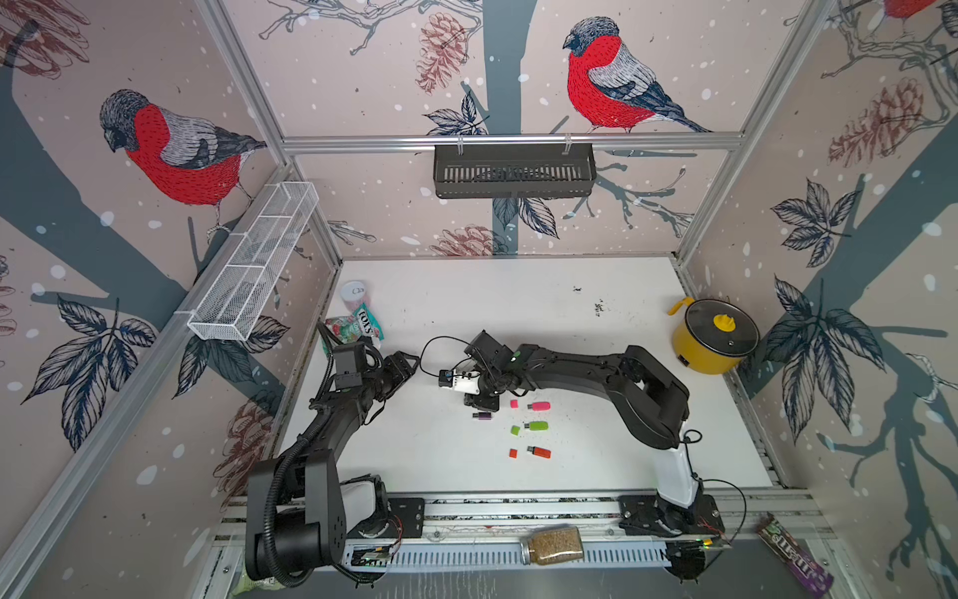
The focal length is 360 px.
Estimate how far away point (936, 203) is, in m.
0.51
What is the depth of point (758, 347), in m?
0.87
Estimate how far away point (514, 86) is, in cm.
87.8
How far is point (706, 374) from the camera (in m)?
0.96
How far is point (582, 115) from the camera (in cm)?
92.8
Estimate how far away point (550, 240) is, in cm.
123.8
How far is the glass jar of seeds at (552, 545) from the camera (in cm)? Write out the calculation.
Edges: (520, 545), (584, 545)
Actual size: about 11.8 cm
Size in pixels = 584 - 520 = 64 px
Distance from the camera = focal length * actual size / size in pixels = 360 * 11.8 / 64 = 66.4 cm
